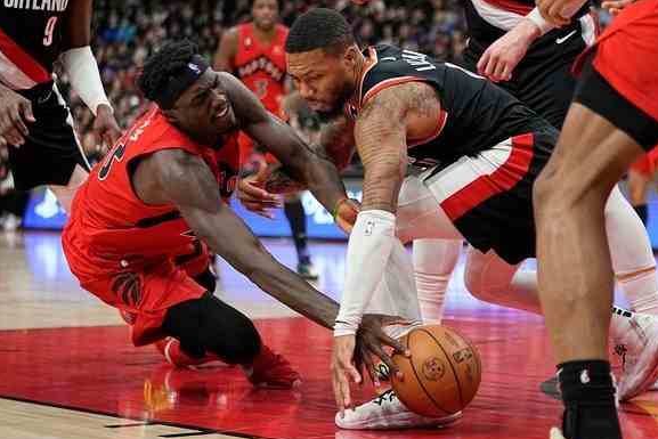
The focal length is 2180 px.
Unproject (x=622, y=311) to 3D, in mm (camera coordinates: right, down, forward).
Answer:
(1086, 342, 8089)

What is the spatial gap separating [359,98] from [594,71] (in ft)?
7.88

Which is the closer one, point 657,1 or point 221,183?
point 657,1

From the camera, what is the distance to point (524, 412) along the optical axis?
7.54 m

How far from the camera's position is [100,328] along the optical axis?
1184cm

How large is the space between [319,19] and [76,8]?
308 cm

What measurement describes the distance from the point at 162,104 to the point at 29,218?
25.2 m

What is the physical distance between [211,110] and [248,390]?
1.17m

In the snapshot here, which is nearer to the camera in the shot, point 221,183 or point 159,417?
point 159,417

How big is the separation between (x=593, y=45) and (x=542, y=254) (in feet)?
1.82

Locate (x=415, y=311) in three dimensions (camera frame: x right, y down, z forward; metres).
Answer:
(0.31, 0.33, 7.72)

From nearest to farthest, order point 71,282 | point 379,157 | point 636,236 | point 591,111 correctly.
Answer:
point 591,111, point 379,157, point 636,236, point 71,282

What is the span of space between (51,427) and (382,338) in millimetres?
1085

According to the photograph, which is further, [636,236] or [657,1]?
[636,236]

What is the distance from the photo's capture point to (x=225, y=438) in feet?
21.7

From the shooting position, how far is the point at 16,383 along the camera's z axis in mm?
8429

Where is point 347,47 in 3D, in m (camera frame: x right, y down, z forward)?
(0.06, -0.58, 7.41)

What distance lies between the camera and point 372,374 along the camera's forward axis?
6.63m

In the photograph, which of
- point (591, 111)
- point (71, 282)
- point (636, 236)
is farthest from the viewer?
point (71, 282)

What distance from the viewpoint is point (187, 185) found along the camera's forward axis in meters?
7.59

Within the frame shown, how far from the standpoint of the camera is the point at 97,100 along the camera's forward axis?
1036 centimetres

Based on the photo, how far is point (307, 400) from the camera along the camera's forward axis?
7.95m

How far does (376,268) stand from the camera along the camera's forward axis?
674 cm
